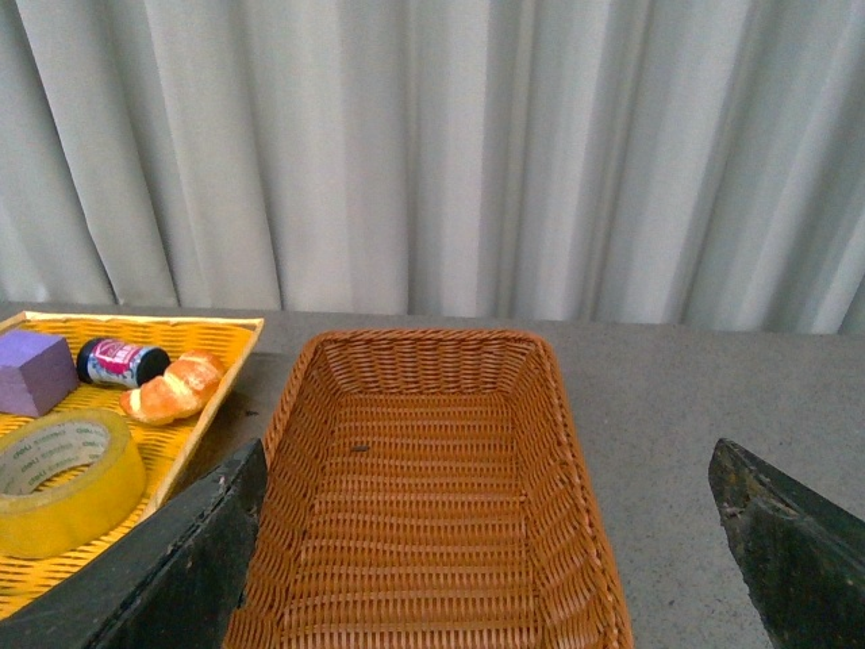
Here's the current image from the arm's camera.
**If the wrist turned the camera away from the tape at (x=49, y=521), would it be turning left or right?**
Right.

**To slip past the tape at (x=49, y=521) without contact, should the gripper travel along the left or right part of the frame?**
Right.

